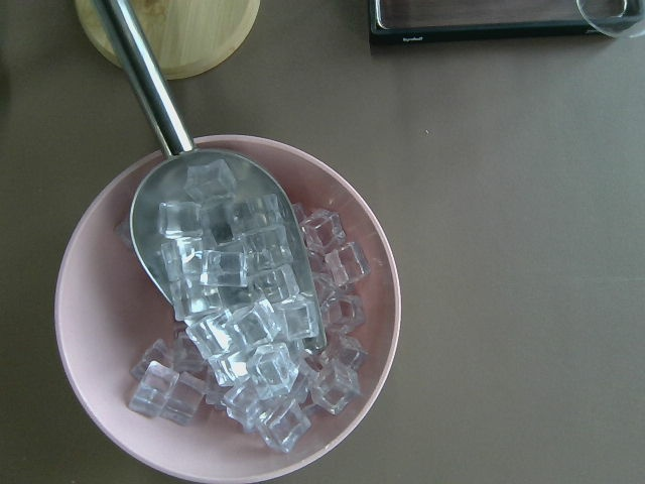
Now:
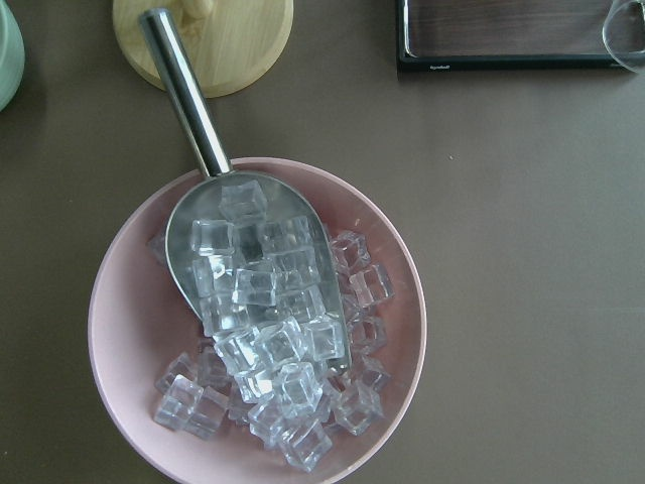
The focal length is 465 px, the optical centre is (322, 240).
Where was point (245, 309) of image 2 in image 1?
[217, 291]
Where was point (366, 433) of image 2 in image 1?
[344, 411]
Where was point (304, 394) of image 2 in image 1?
[278, 375]
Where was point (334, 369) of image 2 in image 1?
[310, 350]
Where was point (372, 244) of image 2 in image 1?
[346, 222]
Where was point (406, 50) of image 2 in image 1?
[378, 23]
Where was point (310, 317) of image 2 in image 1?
[283, 297]
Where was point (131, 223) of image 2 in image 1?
[95, 207]
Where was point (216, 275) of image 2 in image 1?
[185, 258]
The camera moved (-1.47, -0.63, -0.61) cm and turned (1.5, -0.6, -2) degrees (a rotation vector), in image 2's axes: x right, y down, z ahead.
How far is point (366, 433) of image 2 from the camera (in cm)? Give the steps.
Match in image 1: (344, 411)
Lens distortion: small
Without the rotation = (344, 411) rotated by (-1.5, 0.6, 2) degrees = (343, 426)
Shift in x = 343 - 366 = -23 px
Pixels from centre = 343 - 322 = 21 px
Depth = (focal length * move right - pixels from centre * move ahead) / shift = (465 * (-1.47) - 21 * (-0.61)) / (-23) = (-683.55 - (-12.81)) / (-23) = -670.74 / (-23) = 29.2 cm
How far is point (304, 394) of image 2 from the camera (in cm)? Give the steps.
Match in image 1: (278, 375)
Lens distortion: small
Without the rotation = (278, 375) rotated by (-1.5, 0.6, 2) degrees = (278, 387)
Shift in x = 278 - 304 = -26 px
Pixels from centre = 278 - 322 = -44 px
Depth = (focal length * move right - pixels from centre * move ahead) / shift = (465 * (-1.47) - (-44) * (-0.61)) / (-26) = (-683.55 - 26.84) / (-26) = -710.39 / (-26) = 27.3 cm
